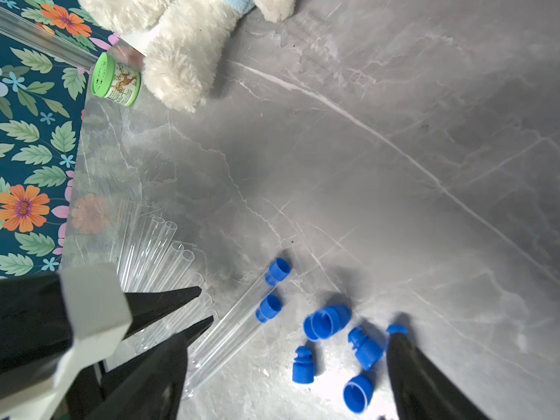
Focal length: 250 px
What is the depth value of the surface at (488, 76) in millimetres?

144

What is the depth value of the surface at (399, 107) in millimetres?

172

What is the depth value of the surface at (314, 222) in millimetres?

201

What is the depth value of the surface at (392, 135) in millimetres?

173

